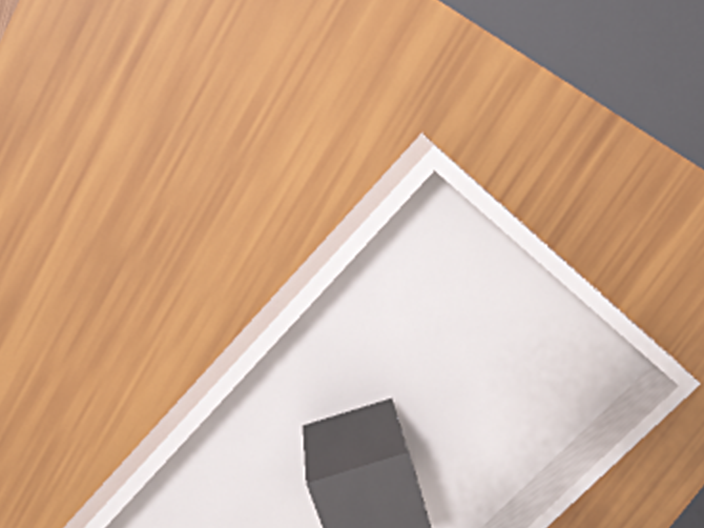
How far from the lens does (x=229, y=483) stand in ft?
1.204

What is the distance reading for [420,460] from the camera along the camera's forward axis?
0.373 metres

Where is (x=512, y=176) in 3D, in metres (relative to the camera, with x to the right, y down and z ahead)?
(0.068, -0.037, 0.330)

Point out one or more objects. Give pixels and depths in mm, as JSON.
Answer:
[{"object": "block", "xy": [363, 481], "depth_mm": 322}, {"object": "tray", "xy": [460, 391], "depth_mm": 362}]

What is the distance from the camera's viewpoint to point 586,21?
0.311 m

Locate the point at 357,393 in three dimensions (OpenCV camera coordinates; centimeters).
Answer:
(0.3, 5.8, 35.7)

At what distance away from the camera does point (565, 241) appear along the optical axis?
0.343m

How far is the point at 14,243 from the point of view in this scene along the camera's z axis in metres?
0.320

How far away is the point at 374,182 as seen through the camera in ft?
1.068

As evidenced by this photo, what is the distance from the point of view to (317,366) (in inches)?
13.78

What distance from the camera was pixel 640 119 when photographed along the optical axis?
32.8cm
